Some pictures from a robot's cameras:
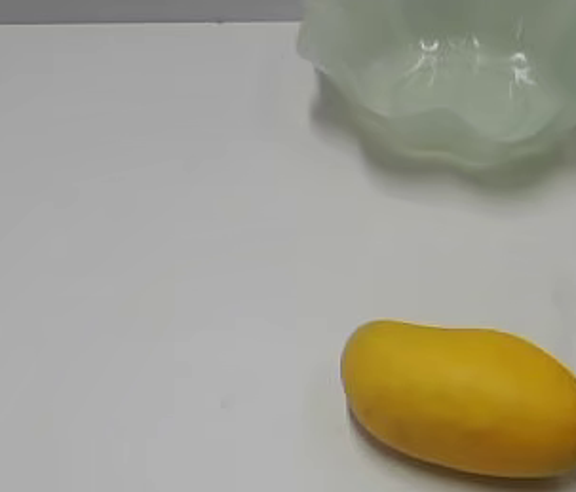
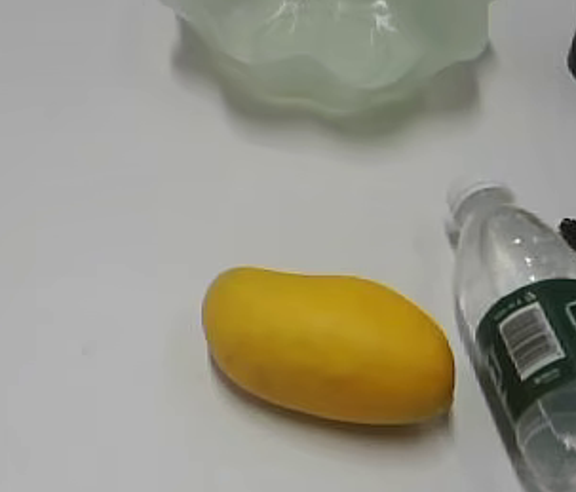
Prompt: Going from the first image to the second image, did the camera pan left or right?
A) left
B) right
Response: B)

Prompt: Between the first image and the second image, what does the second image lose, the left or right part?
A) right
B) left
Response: B)

